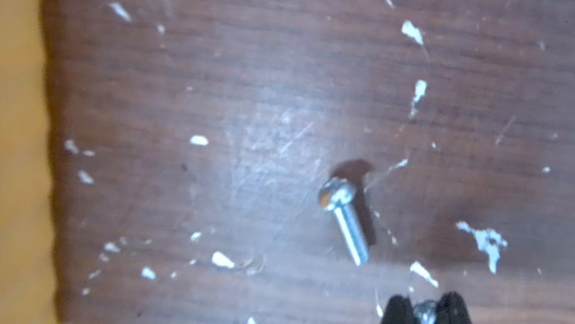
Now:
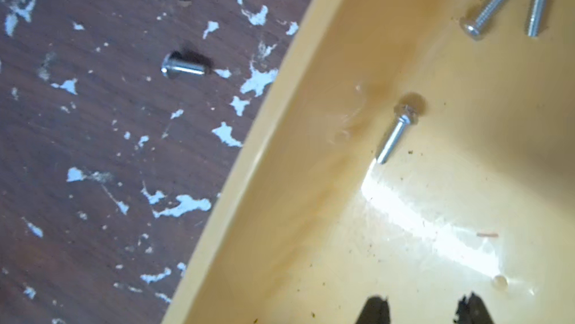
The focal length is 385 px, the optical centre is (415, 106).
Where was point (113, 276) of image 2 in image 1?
out of view
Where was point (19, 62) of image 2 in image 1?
out of view
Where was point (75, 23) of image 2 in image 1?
out of view
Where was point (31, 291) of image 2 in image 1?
out of view
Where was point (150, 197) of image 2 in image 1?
out of view
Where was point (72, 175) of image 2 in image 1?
out of view
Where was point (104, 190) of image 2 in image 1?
out of view
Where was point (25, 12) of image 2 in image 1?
out of view
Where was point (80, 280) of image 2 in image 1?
out of view
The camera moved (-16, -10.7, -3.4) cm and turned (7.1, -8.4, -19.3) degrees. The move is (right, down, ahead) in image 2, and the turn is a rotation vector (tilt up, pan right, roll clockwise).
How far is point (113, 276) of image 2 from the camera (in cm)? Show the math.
In image 1: out of view, so can't triangulate
Depth by eye ~ 19.9 cm
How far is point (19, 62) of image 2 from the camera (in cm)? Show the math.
In image 1: out of view, so can't triangulate
Depth by eye ~ 18.8 cm
